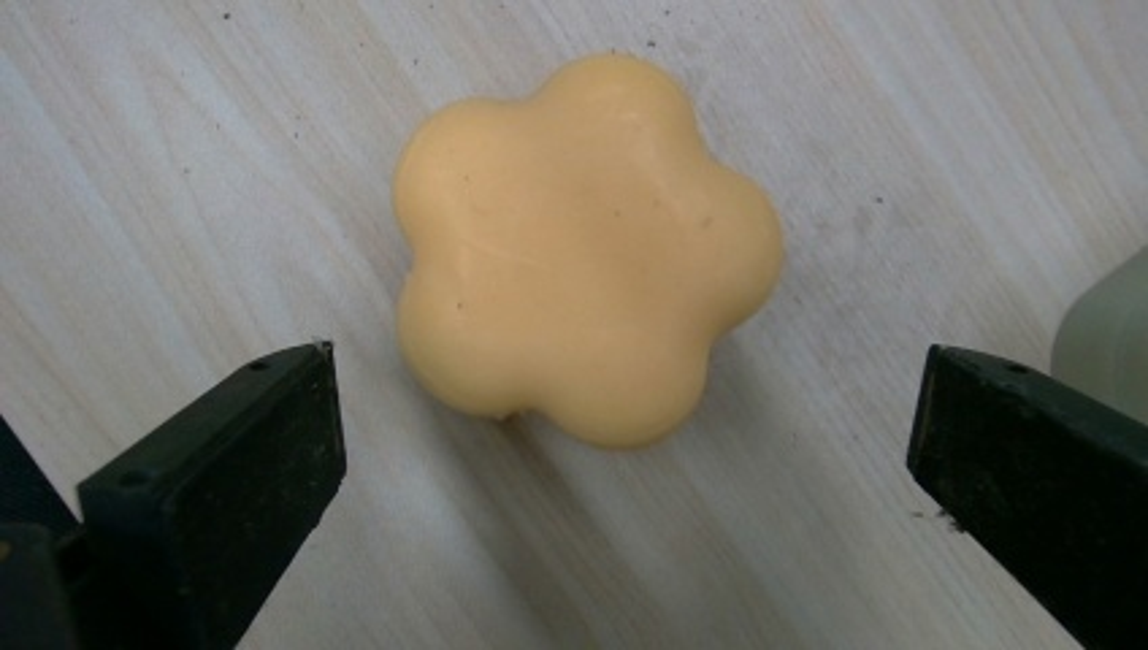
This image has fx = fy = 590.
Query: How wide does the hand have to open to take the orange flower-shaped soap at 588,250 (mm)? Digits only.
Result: 57
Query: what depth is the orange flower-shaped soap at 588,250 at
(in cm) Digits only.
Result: 8.9
